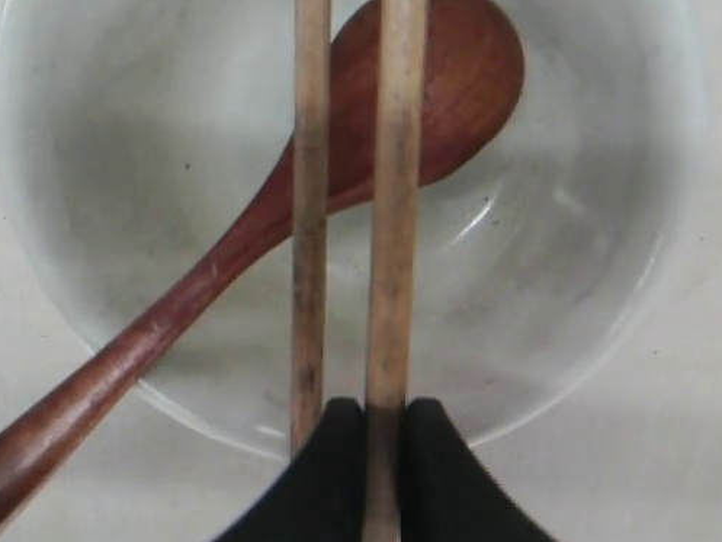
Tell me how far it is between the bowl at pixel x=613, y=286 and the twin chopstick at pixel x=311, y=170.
It's about 0.062 meters.
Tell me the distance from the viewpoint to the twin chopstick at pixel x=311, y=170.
Estimated at 0.126 meters.
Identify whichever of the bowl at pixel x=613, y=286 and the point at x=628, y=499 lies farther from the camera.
The point at x=628, y=499 is more distant.
